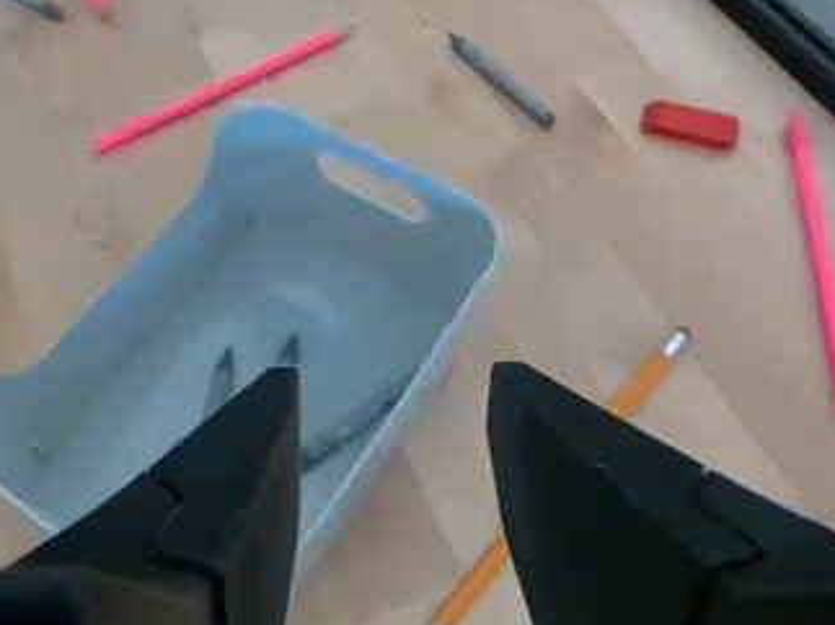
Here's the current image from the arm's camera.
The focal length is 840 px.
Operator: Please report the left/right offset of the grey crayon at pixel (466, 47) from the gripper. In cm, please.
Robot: 8.1 centimeters to the right
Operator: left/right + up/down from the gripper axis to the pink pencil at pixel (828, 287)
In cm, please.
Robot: 23.3 centimeters to the right / 9.7 centimeters down
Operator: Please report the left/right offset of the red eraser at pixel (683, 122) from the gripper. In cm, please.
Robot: 19.1 centimeters to the right
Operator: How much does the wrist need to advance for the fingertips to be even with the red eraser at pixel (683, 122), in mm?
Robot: 351 millimeters
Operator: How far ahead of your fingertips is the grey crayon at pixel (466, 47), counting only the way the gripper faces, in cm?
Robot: 41.1 centimeters
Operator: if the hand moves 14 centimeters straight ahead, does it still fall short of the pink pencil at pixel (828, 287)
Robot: Yes
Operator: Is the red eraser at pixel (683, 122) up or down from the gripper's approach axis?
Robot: Down
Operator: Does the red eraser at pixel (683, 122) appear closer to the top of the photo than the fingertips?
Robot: Yes
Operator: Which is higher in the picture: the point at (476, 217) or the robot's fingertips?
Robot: The point at (476, 217)
